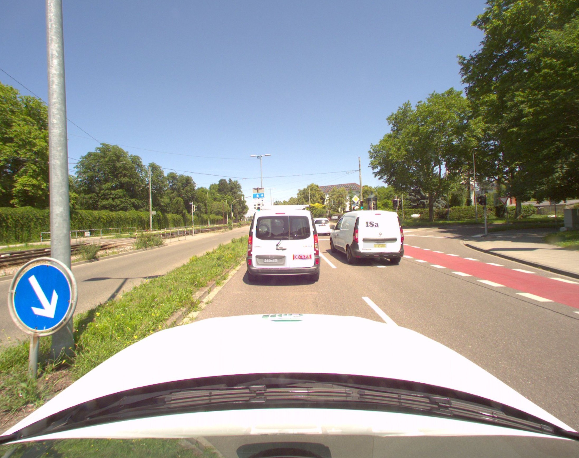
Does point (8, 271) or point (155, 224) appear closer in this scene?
point (8, 271)

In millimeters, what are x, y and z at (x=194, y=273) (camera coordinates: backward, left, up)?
(-6502, 2467, -1113)

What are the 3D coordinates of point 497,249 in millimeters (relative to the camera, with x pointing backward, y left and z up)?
(-11151, -8675, -804)

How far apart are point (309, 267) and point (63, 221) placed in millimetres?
29483

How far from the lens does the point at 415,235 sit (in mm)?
19739

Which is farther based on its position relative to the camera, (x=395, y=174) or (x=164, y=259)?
(x=395, y=174)

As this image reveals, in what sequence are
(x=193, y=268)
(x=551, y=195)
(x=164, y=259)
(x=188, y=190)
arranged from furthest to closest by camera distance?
(x=188, y=190) → (x=551, y=195) → (x=164, y=259) → (x=193, y=268)

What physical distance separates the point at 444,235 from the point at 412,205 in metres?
42.8

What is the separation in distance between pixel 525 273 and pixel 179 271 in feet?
29.7

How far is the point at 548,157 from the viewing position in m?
18.7

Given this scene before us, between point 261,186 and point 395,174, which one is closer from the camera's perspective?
point 261,186

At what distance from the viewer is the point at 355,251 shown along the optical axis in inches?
323

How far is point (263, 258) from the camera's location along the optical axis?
5.68 metres

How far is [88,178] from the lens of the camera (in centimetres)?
4220

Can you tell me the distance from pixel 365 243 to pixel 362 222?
26.6 inches

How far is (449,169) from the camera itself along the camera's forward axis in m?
46.2

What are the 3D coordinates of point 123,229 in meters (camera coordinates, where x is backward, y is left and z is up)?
(-34.31, 23.06, -0.04)

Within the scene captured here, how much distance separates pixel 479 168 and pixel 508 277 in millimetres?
42618

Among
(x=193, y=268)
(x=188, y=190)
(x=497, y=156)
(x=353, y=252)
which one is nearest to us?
(x=193, y=268)

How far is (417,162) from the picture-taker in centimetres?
4024

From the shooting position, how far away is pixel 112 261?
10.6m

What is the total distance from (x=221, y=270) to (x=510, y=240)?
1545 cm

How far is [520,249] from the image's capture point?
10793mm
